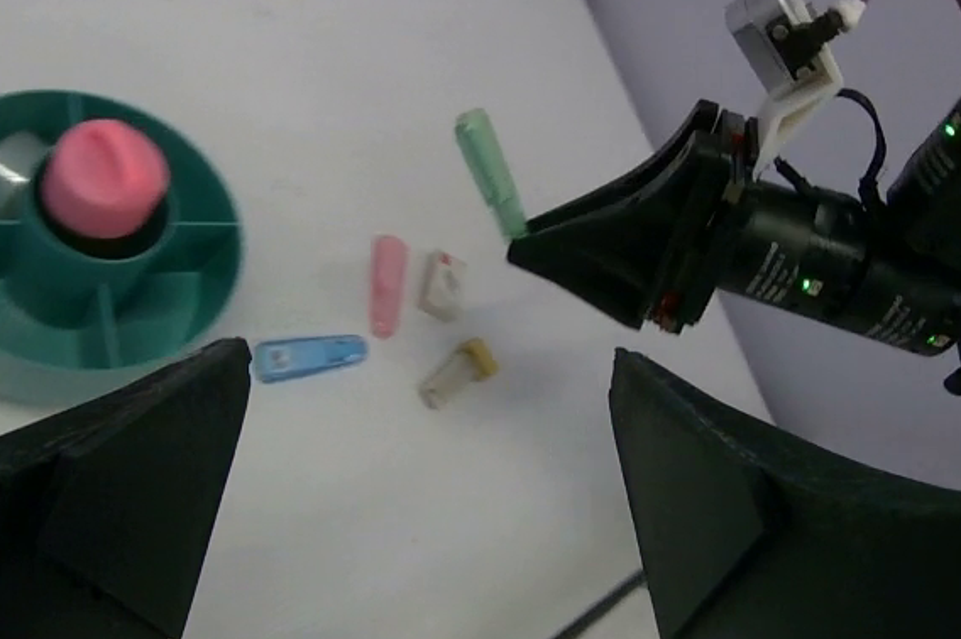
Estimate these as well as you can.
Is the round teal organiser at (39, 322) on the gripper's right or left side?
Left.
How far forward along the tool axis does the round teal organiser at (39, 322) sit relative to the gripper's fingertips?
Approximately 11.7 cm.
